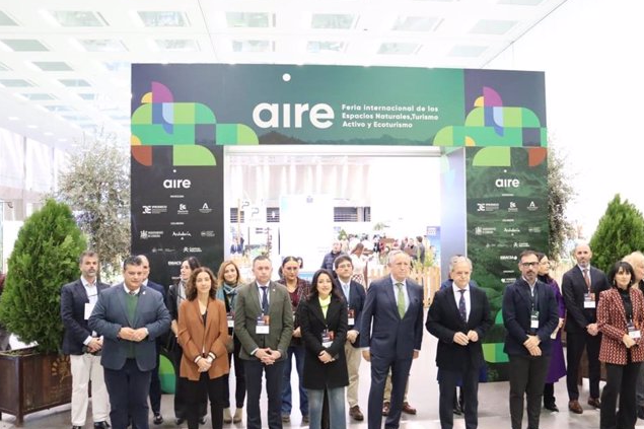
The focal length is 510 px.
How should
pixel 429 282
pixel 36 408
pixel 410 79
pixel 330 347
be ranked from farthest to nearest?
1. pixel 429 282
2. pixel 410 79
3. pixel 36 408
4. pixel 330 347

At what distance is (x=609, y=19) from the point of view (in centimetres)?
856

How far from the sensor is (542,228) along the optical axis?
5489mm

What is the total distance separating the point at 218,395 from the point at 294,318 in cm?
85

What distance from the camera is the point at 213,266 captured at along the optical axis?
5.19 metres

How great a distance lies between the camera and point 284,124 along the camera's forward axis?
5.20m

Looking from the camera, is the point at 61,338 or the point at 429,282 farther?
the point at 429,282

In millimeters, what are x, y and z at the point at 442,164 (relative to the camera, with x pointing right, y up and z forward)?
(1395, 574, 5916)

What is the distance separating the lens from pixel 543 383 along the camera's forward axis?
3.99m

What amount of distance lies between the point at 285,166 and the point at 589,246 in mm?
11493

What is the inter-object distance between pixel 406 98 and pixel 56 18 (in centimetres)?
779

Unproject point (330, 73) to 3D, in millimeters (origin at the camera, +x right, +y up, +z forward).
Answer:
(84, 1449, 5301)

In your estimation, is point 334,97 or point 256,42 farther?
point 256,42

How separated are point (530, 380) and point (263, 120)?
3.39 m

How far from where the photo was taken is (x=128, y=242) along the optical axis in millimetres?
6148

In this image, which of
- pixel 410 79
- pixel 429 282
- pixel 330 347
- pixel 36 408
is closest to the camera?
pixel 330 347

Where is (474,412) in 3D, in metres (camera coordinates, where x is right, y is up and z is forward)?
(1.18, -1.54, 3.95)

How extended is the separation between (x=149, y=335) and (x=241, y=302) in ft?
2.24

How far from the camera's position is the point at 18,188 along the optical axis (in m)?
19.8

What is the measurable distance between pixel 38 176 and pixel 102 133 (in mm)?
17177

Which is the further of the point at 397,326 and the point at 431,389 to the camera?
the point at 431,389

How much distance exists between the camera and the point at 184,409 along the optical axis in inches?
175

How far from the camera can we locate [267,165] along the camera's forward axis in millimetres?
15445
